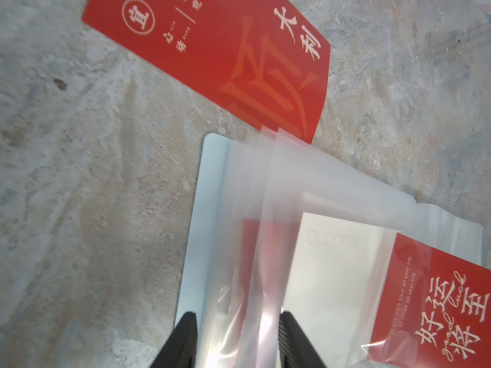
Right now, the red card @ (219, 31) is 5.4 in from the gripper tips.
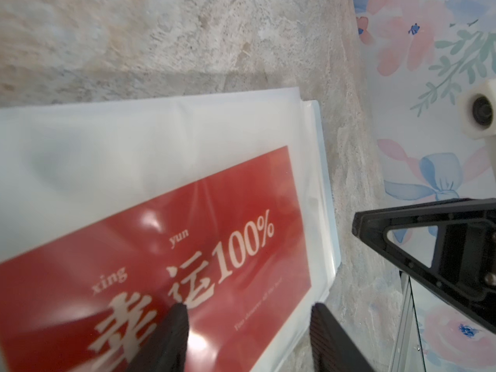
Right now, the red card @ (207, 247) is 1.2 in from the gripper tips.
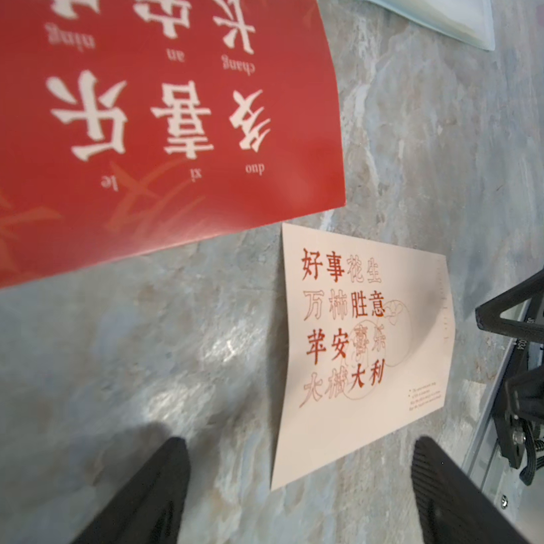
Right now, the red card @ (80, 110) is 4.0 in from the gripper tips.
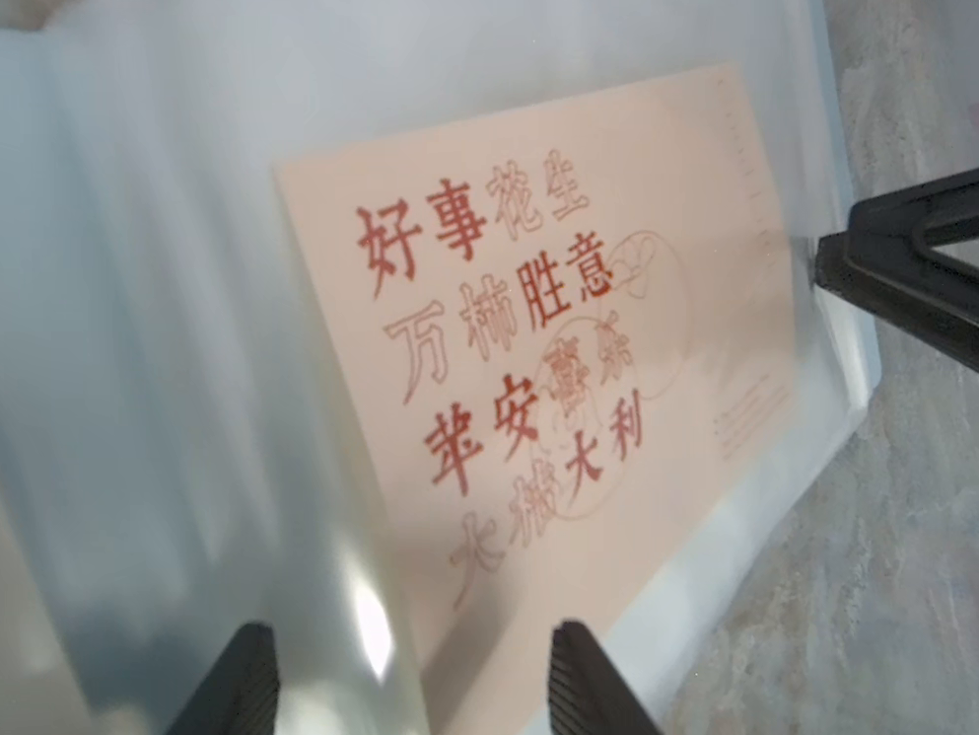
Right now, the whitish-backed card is 2.6 in from the gripper tips.
